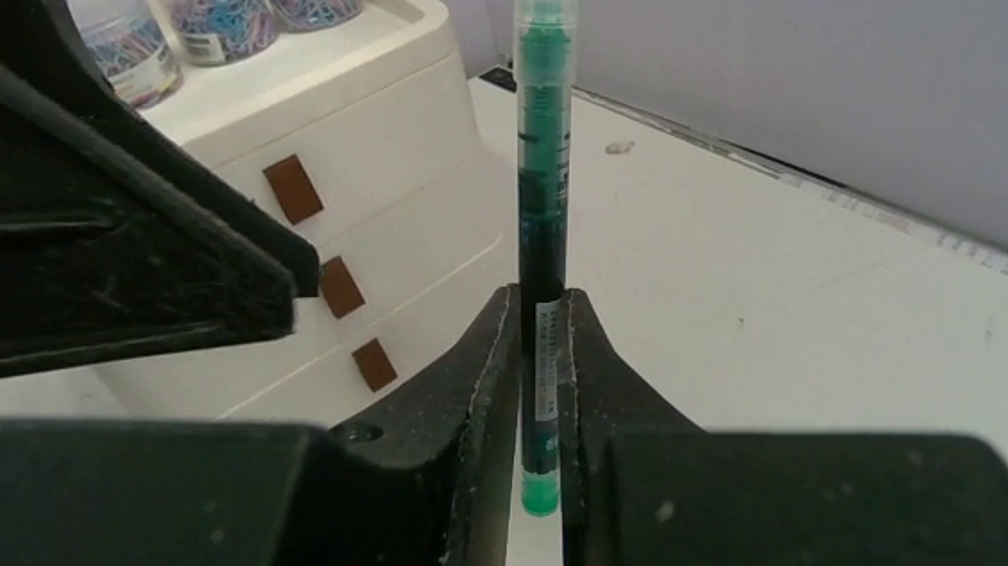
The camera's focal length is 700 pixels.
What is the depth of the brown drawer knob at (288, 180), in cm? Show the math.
Actual span ≈ 3.7 cm
Endpoints: (279, 161), (307, 217)
Span in the image = √((307 - 279)² + (217 - 161)²) = 63 px
Depth = focal length · actual span / span in the image = 700 · 3.7 / 63 = 41.1 cm
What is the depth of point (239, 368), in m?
0.42
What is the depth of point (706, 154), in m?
0.71
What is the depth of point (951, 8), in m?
0.52
